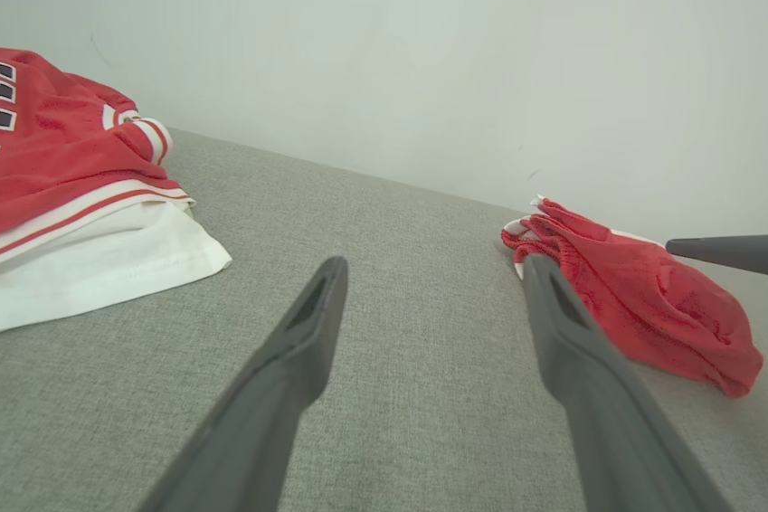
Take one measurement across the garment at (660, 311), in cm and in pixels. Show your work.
Physical size ≈ 19.3 cm
Opposite edges: (519, 219), (757, 375)
Size in pixels = sqrt((757 - 519)^2 + (375 - 219)^2) = 285 px
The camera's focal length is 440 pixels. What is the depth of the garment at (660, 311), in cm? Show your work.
Depth = focal length * physical size / size in pixels = 440 * 19.3 / 285 = 29.8 cm
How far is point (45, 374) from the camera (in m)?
0.182
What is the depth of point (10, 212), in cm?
21.4
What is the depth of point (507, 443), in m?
0.219
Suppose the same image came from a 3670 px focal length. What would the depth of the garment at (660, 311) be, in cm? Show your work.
Depth = focal length * physical size / size in pixels = 3670 * 19.3 / 285 = 248.5 cm
